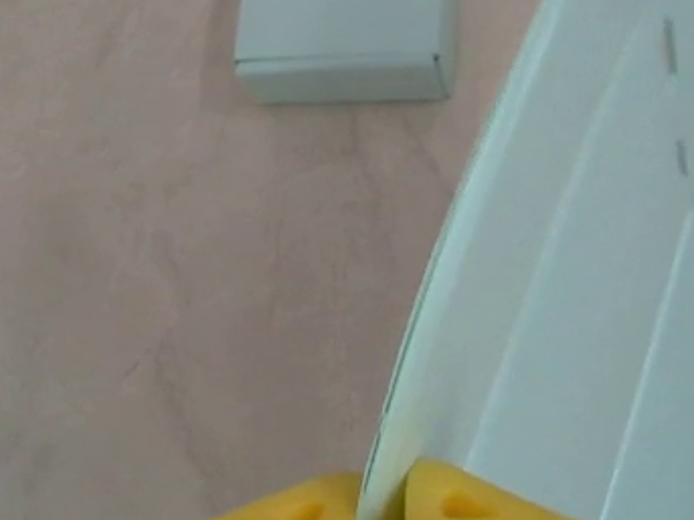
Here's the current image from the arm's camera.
Query: I'd like to know the distance between point 474,274 and point 189,431. Answer in cm. No need to be exact.
Result: 32
Query: What's the distance to point 351,37 from the camera position, in cm? No need to be exact.
Result: 38
Query: what depth is point 478,278 at
Answer in cm. No need to be exact.
Result: 9
Query: Depth to point 474,274, please. Answer in cm. No need to be exact.
Result: 9
Query: Find the depth of point 39,377. Answer in cm. No need to be exact.
Result: 42
Query: What's the z-distance of point 468,19 from the camera, in cm? No need to be exact.
Result: 42
Query: Camera distance of point 189,431, in cm? No need to be exact.
Result: 39
